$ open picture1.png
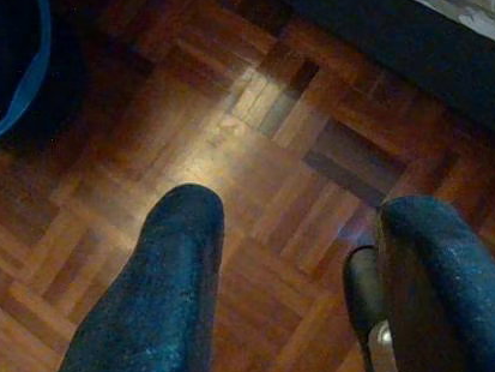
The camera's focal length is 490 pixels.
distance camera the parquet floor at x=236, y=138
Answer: Maybe 698 millimetres.
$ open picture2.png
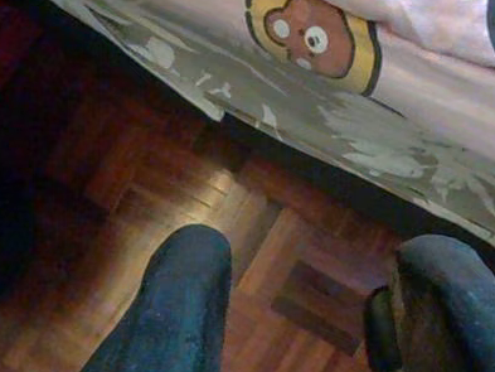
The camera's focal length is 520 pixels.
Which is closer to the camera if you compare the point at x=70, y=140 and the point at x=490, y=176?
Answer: That's the point at x=490, y=176.
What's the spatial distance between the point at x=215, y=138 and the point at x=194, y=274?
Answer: The distance is about 656 millimetres.
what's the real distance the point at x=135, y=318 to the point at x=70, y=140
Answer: About 748 millimetres.
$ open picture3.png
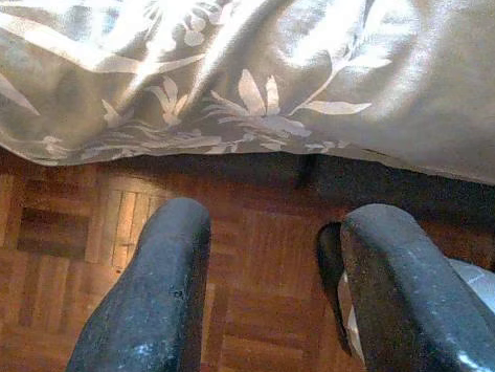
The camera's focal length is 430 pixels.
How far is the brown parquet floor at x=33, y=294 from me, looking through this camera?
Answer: The brown parquet floor at x=33, y=294 sits about 742 millimetres away.
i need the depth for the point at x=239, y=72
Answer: 276 millimetres or so.
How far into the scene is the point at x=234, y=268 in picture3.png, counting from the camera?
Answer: I'd say 708 millimetres.
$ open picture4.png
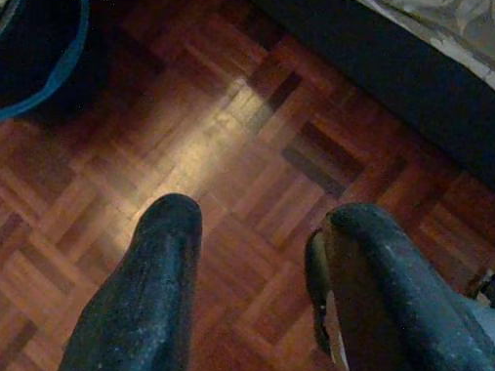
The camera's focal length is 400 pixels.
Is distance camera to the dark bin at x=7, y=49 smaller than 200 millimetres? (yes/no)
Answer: No.
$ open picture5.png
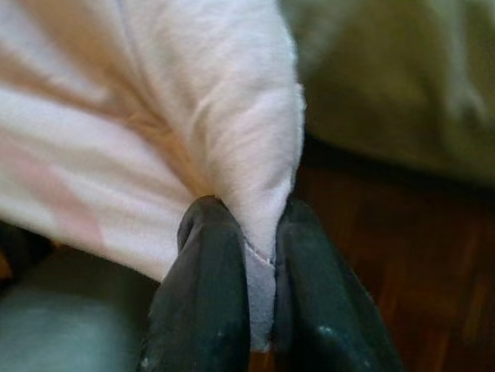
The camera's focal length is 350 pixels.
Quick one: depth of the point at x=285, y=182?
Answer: Estimated at 79 millimetres.
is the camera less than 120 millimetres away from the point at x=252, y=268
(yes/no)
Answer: Yes.
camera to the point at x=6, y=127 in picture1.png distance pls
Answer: Close to 554 millimetres.
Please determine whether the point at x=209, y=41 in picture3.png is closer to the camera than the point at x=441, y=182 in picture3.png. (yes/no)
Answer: Yes.
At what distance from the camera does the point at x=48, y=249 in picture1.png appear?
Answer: Maybe 722 millimetres.
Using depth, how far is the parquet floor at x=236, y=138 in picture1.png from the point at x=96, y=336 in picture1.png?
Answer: It's about 643 millimetres.
